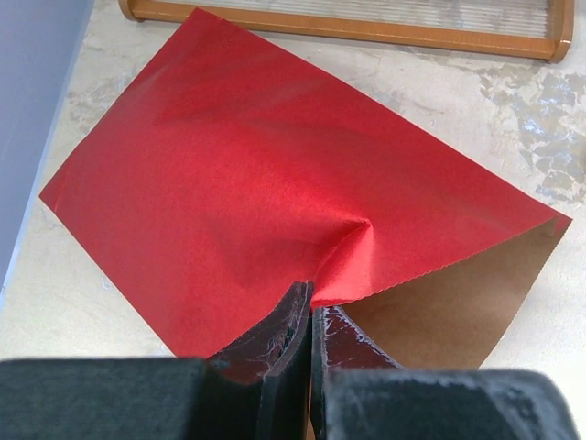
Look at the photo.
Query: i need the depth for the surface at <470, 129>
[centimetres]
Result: approx. 40.5 centimetres
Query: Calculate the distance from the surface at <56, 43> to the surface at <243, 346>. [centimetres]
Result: approx. 57.0 centimetres
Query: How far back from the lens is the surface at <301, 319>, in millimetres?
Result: approx. 102 millimetres
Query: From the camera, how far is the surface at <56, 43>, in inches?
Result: approx. 20.4 inches
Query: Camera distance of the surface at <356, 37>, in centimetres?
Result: approx. 43.0 centimetres
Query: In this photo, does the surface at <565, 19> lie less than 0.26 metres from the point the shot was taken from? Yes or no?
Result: no
